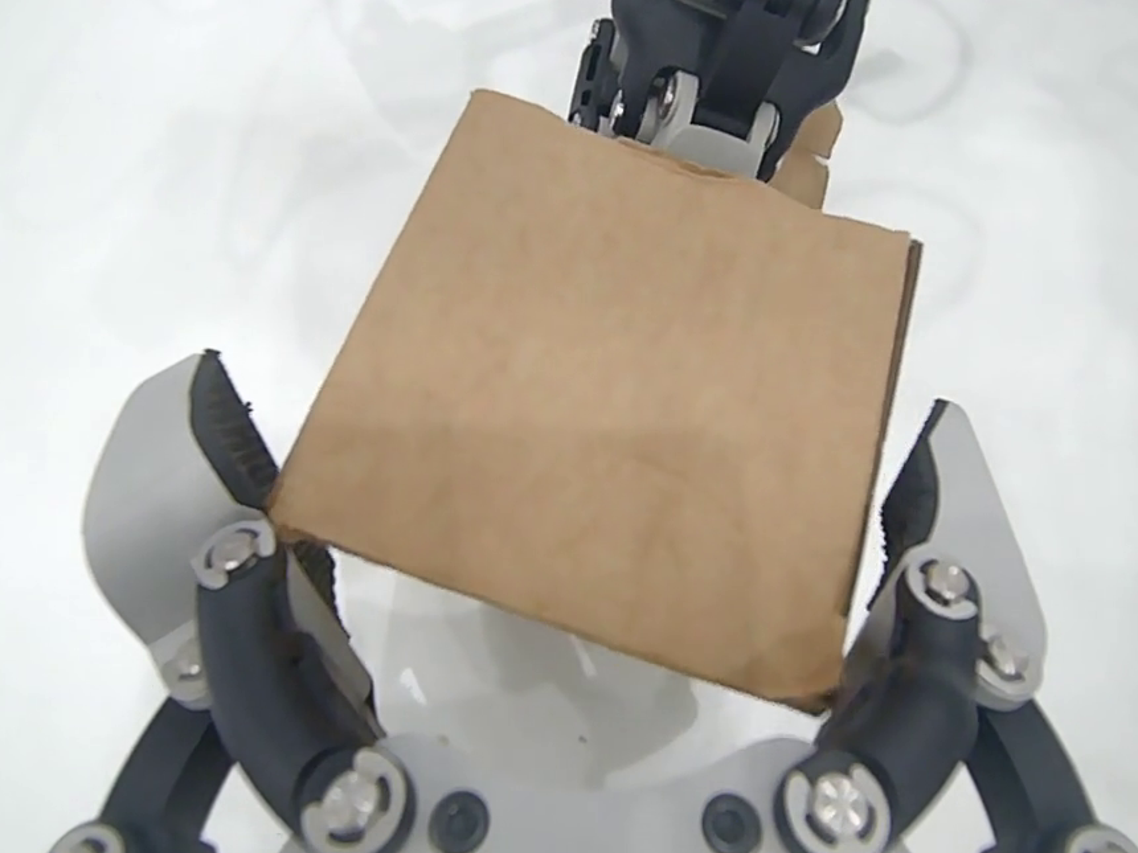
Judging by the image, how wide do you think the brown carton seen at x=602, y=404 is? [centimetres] About 7.9 centimetres, judging by the image.
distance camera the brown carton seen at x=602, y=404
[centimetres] Around 9.0 centimetres.
